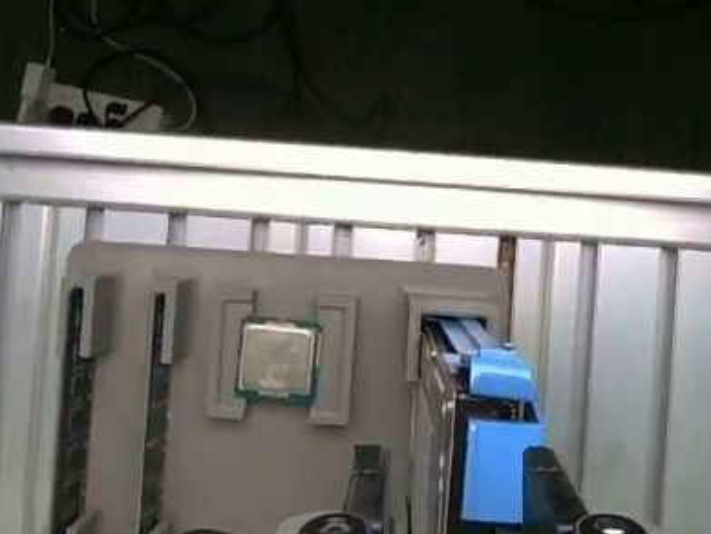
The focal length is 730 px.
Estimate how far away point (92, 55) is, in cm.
117.3
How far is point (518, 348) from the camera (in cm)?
34.8
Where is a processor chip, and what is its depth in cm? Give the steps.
Position in the image: (278, 348)
Opposite edges: (274, 400), (281, 320)
Span in pixels = sqrt((281 - 274)^2 + (400 - 320)^2) = 80 px
Actual span ≈ 3.6 cm
Distance = focal length * actual span / span in pixels = 730 * 3.6 / 80 = 32.9 cm
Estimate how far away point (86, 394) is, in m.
0.327
